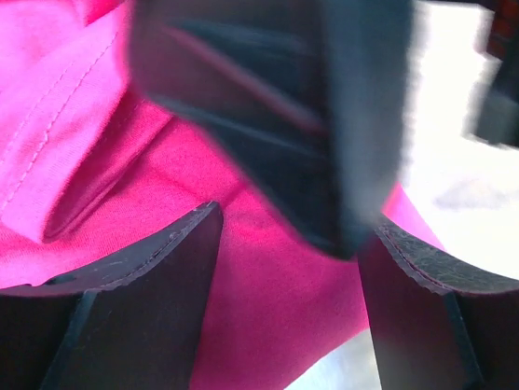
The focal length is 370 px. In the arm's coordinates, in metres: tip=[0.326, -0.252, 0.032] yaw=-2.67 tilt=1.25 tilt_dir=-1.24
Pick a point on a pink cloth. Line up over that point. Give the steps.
Pink cloth: at (100, 168)
Spot straight below the gripper: (286, 211)
Error right in the picture ≈ -0.071 m
Error up in the picture ≈ 0.011 m
Picture right, in the arm's axes = (cos(yaw), sin(yaw)) = (cos(-2.67), sin(-2.67)) = (-0.891, -0.454)
Picture up, in the arm's axes = (-sin(yaw), cos(yaw)) = (0.454, -0.891)
Move = error right * picture right + error up * picture up = -0.071 * (-0.891, -0.454) + 0.011 * (0.454, -0.891) = (0.068, 0.022) m
New position = tip + move = (0.326, -0.252) + (0.068, 0.022) = (0.394, -0.230) m
Distance to move = sqrt(0.068^2 + 0.022^2) = 0.071 m
Lined up already (within 0.02 m)? 0.071 >= 0.02, so no
